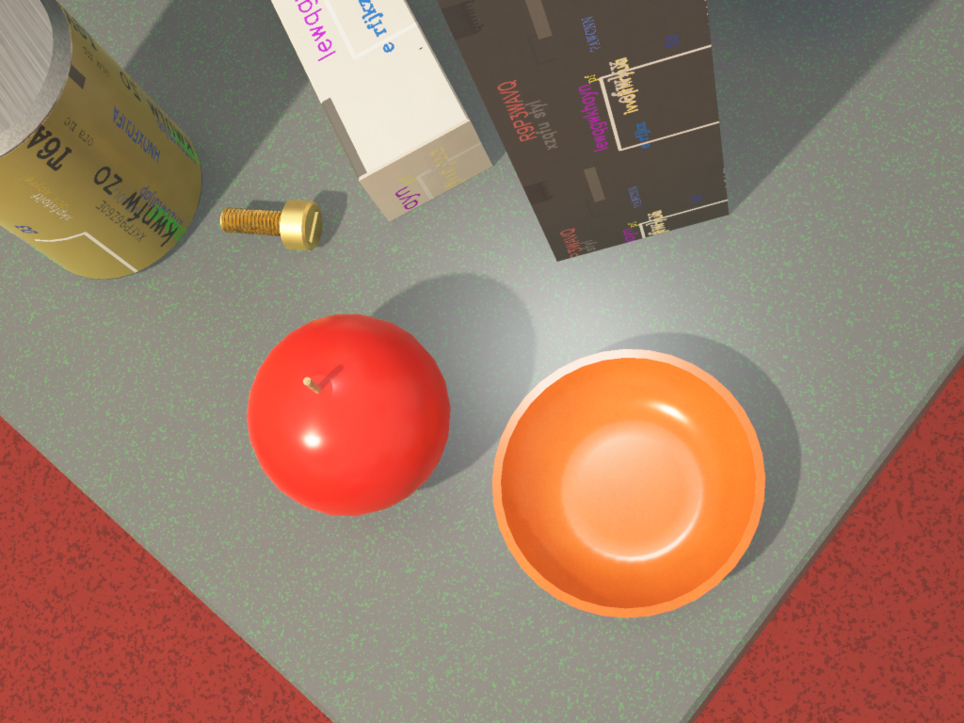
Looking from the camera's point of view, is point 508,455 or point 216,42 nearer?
point 508,455

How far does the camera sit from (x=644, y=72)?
14.19 inches

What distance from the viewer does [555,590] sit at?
42.1cm

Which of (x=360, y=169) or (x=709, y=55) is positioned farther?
(x=360, y=169)

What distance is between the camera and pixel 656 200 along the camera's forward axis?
1.448 feet

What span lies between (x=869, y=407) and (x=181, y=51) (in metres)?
0.317

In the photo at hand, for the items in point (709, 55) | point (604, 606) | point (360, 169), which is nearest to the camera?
point (709, 55)

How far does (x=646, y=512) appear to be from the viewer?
1.432ft

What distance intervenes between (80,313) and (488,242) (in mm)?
169

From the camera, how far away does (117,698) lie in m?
1.118

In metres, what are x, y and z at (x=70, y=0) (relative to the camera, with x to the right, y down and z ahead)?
(-0.181, -0.159, 0.563)

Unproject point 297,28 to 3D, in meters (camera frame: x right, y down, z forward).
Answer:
(-0.070, -0.126, 0.484)

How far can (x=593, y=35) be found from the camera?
0.338m

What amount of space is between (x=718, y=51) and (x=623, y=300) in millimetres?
105

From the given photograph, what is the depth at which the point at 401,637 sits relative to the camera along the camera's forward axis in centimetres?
44.7

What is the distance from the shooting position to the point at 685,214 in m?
0.457

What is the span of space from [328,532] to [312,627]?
0.034m
